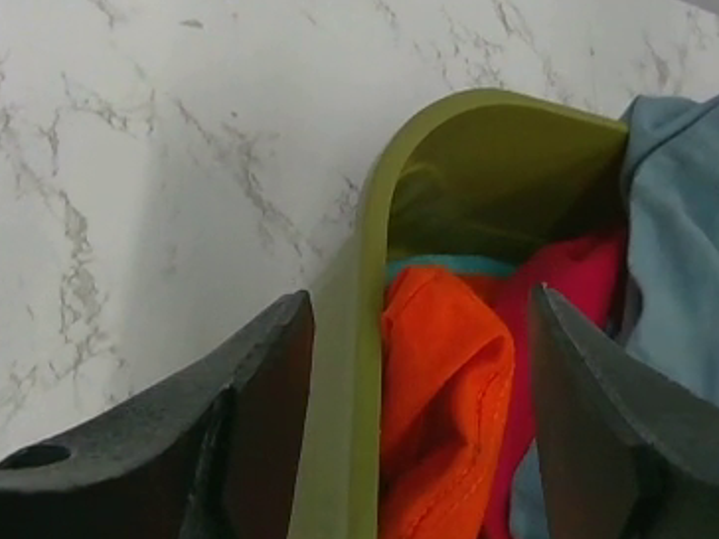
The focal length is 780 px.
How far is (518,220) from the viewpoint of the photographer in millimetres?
376

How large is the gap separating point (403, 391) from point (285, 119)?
0.831 ft

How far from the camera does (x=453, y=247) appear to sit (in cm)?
39.3

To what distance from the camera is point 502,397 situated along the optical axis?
0.817 ft

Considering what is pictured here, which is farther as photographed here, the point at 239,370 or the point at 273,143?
the point at 273,143

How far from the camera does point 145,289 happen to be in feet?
1.306

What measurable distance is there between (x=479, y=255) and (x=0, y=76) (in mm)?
262

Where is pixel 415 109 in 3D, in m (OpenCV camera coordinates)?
(0.037, -0.104, 0.496)

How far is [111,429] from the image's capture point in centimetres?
8.7

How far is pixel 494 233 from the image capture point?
386mm

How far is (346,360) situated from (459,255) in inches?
6.08

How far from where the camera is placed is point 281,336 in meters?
0.119

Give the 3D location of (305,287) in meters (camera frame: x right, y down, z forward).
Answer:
(-0.029, 0.009, 0.429)

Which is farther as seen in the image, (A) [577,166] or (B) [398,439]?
(A) [577,166]

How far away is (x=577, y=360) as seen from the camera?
105 mm

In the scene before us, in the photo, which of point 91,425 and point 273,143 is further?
point 273,143

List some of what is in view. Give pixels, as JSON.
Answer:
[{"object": "magenta-pink t-shirt", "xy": [571, 279]}]
